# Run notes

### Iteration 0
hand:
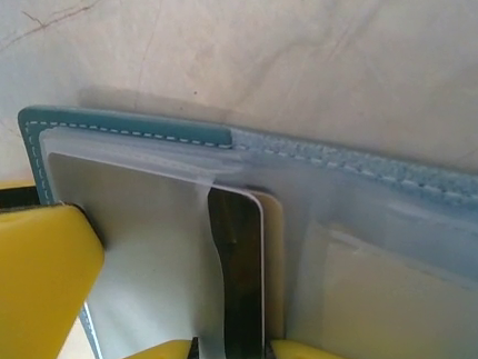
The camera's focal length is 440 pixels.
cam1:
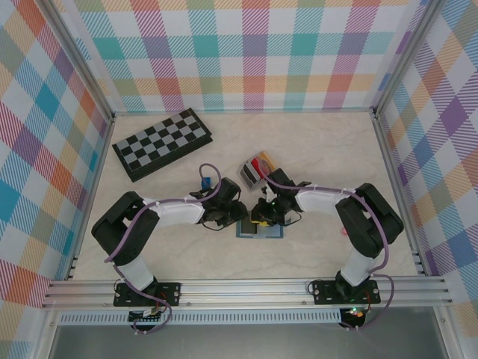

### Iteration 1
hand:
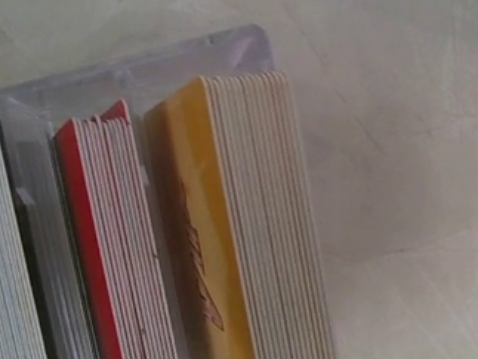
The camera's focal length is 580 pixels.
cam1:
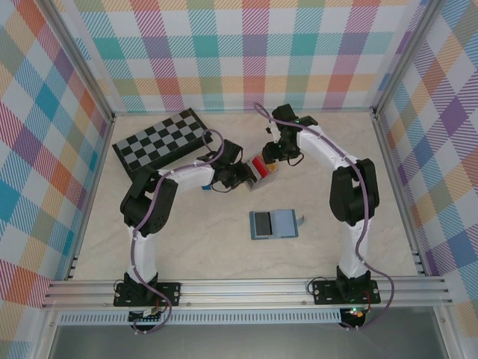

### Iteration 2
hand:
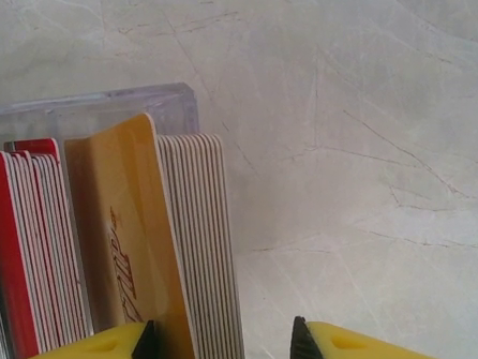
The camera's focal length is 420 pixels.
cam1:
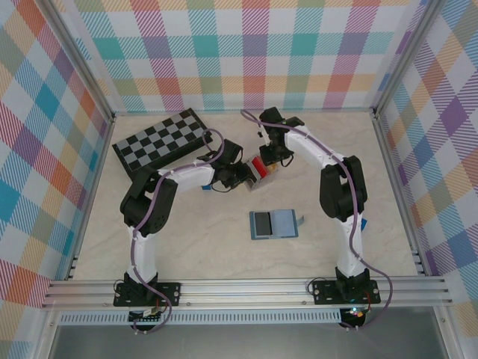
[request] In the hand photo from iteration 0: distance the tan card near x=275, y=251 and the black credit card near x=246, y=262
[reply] about 0.6 cm
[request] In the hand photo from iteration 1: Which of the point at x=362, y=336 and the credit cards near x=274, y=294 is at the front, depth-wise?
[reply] the credit cards near x=274, y=294
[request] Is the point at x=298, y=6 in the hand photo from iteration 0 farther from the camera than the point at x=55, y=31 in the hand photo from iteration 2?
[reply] nope
